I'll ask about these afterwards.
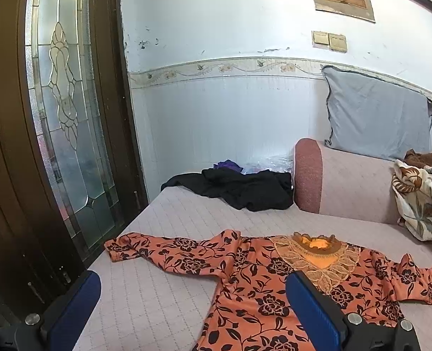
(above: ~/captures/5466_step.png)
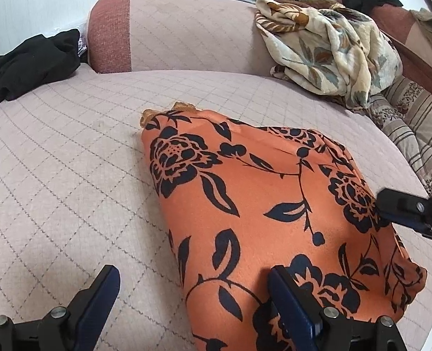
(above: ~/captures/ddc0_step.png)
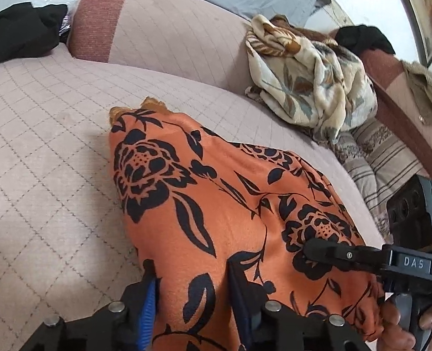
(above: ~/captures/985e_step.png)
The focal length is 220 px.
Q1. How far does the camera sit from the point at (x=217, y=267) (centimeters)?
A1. I'd say 10.6 cm.

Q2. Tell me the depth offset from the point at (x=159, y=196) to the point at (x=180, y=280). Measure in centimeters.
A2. Estimated -3.1 cm.

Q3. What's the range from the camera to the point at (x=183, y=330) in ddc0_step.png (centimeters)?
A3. I'd estimate 12.9 cm.

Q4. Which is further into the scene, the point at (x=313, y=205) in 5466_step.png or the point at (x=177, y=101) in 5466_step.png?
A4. I think the point at (x=177, y=101) in 5466_step.png.

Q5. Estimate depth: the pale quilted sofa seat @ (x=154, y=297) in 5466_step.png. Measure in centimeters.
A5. The depth is 40.7 cm.

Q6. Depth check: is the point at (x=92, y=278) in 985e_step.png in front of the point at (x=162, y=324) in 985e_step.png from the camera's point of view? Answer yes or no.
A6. no

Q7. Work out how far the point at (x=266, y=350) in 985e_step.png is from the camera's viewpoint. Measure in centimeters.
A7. 6.0 cm or so.

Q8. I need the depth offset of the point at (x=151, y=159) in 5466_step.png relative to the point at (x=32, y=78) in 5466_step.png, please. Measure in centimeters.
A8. Roughly 74.9 cm.

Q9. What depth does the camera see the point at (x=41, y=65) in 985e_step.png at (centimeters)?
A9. The depth is 26.0 cm.

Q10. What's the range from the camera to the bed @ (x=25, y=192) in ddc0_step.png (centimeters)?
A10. 17.1 cm, roughly.

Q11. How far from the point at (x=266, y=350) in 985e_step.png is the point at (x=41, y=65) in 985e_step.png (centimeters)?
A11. Just about 46.0 cm.

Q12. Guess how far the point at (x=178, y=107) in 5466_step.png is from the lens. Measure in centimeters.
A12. Close to 110.5 cm.

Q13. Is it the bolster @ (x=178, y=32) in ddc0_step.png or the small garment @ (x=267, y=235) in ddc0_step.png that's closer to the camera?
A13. The small garment.

